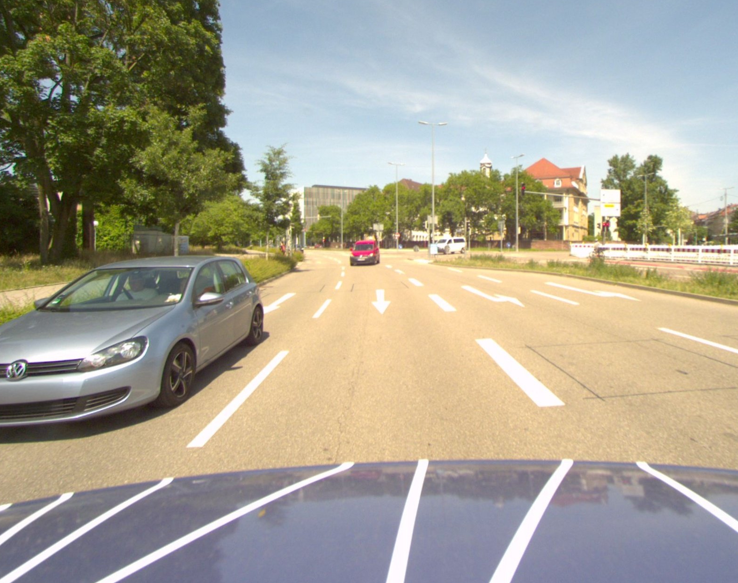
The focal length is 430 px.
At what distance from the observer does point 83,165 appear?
18.8 metres

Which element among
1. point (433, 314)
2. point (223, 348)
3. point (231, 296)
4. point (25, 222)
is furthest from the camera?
point (25, 222)

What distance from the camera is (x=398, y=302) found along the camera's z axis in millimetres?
12128

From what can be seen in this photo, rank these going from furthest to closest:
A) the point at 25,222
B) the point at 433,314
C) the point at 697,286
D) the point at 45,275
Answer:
the point at 25,222
the point at 45,275
the point at 697,286
the point at 433,314

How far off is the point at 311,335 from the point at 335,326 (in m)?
0.78

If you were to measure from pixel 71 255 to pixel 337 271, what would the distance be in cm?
1490

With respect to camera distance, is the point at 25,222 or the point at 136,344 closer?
the point at 136,344

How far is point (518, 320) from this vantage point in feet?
28.6

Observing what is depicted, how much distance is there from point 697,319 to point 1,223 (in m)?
34.8

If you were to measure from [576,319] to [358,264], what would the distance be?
24.4m

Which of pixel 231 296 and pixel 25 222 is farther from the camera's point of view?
pixel 25 222

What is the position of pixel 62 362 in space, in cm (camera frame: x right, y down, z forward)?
(-254, 57, 406)

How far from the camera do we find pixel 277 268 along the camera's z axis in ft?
70.4

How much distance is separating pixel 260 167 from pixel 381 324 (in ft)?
54.1

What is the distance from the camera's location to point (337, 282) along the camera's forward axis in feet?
61.8

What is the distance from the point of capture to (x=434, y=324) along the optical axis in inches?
345

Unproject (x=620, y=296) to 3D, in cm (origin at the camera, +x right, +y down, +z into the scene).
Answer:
(727, 16, 1149)

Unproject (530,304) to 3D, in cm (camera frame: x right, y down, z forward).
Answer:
(427, 34, 1075)

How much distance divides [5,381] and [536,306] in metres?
9.72

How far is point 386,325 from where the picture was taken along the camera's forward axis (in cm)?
888

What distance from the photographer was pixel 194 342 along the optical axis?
505 centimetres

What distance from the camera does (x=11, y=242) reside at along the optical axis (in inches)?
1098

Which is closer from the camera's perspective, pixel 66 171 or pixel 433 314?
pixel 433 314
